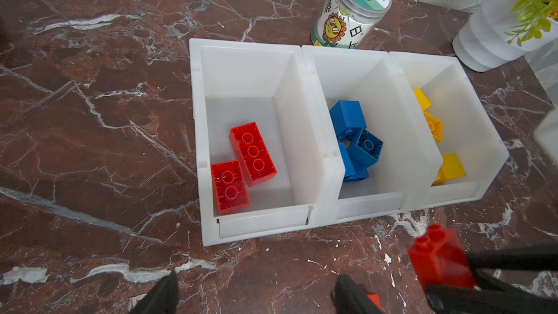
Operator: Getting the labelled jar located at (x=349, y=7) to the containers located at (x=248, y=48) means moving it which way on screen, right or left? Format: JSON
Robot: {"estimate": "left"}
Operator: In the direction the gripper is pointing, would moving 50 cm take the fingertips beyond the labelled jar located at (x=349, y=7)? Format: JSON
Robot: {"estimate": true}
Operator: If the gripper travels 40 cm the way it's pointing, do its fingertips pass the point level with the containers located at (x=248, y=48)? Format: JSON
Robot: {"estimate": true}
